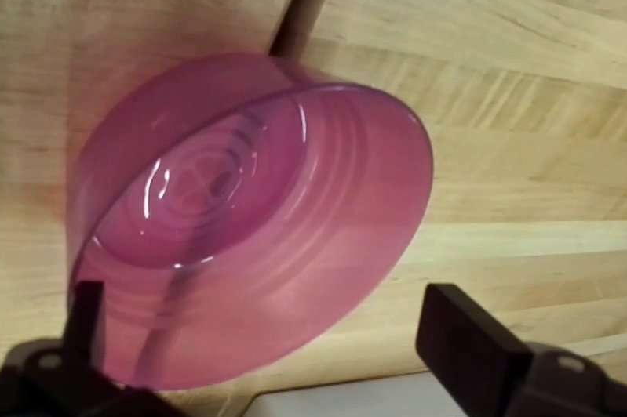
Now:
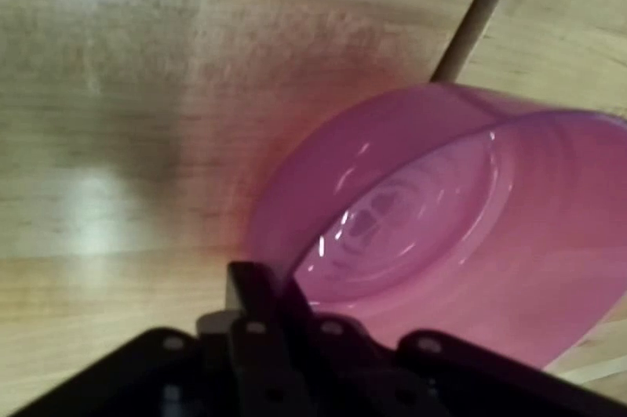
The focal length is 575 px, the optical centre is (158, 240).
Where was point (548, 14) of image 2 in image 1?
out of view
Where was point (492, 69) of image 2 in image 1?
[356, 14]
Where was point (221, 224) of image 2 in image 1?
[53, 161]
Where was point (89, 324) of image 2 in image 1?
out of view
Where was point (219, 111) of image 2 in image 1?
[24, 31]
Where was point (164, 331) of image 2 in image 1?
on the gripper
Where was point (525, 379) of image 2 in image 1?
on the gripper
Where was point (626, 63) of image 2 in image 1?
[516, 21]
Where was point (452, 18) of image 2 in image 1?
out of view
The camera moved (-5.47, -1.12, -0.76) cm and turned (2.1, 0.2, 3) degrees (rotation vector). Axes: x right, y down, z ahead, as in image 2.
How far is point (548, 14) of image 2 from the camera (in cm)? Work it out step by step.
In image 1: out of view, so can't triangulate
Depth by eye ≈ 19.1 cm
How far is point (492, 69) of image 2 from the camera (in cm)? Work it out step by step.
In image 1: (356, 14)
Lens distortion: small
Without the rotation = (356, 14) rotated by (-2.1, -0.2, -3) degrees = (340, 28)
Parallax in x = 340 − 492 = -152 px
Pixels from centre = 340 − 158 = 182 px
Depth = (focal length × move right − pixels from centre × move ahead) ÷ parallax = (575 × (-5.47) − 182 × (-0.76)) ÷ (-152) = (-3145.25 − (-138.32)) ÷ (-152) = -3006.93 ÷ (-152) = 19.8 cm
